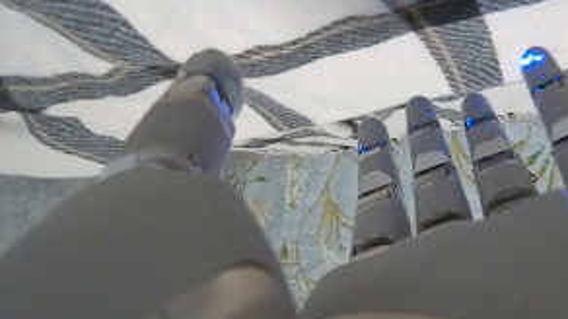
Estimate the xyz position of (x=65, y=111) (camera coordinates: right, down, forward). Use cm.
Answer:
(-15.7, -3.5, 37.8)

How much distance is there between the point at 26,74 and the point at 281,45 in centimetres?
18.1

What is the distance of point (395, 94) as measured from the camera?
320 mm

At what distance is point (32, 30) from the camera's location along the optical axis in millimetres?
256

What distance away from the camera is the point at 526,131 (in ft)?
1.93

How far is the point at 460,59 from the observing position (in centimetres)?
26.1

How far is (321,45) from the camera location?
240mm

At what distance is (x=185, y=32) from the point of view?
9.17 inches

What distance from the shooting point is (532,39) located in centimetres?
23.5

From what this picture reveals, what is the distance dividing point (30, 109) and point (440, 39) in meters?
0.31

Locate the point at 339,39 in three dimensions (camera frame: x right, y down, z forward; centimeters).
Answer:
(3.1, -6.0, 23.2)

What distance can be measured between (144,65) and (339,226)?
62.1cm

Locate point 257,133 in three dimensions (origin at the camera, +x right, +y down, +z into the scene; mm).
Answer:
(-20, -24, 428)

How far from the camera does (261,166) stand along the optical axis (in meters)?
1.02

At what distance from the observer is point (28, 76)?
0.33 metres
